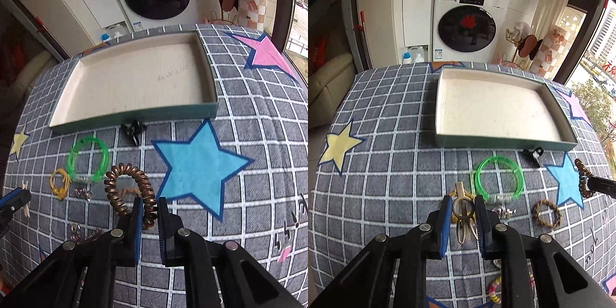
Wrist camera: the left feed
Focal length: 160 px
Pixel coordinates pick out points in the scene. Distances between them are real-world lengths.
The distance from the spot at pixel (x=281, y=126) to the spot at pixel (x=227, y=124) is 9.1 centimeters.
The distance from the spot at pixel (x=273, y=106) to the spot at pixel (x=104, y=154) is 27.1 centimeters.
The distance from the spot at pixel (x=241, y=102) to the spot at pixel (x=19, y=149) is 51.5 centimeters.
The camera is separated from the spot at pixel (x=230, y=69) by 22.6 centimeters.
